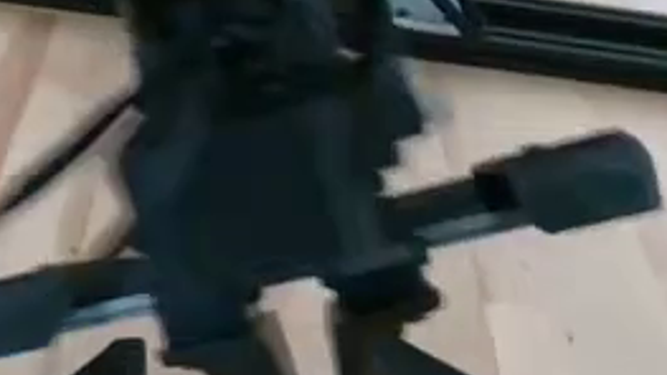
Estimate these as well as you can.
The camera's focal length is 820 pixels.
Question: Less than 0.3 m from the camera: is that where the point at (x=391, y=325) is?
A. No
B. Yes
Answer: B

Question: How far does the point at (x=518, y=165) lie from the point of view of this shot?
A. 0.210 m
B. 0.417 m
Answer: A

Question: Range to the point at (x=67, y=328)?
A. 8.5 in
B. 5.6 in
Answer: A

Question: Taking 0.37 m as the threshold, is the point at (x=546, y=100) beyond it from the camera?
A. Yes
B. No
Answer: A

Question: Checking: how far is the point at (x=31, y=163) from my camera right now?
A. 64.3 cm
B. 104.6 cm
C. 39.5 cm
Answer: C

